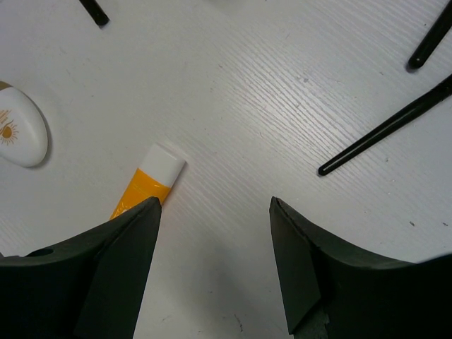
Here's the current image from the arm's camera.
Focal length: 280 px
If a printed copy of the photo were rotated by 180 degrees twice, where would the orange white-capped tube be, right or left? left
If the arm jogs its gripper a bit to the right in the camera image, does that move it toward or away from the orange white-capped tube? away from
